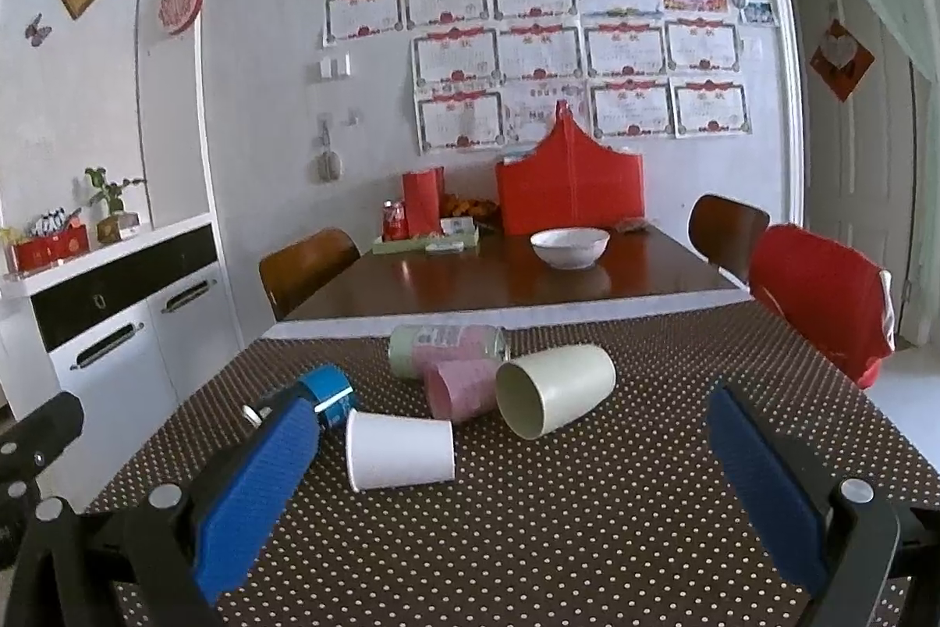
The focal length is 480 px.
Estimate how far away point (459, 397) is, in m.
0.449
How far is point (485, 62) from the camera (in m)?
1.434
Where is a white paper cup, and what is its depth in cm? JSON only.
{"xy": [398, 448], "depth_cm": 36.0}
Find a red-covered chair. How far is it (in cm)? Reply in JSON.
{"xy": [819, 302], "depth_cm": 68.0}
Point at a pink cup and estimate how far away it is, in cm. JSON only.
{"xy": [464, 388], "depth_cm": 45.7}
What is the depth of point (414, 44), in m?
1.420
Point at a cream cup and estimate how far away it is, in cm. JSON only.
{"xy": [554, 388], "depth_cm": 41.9}
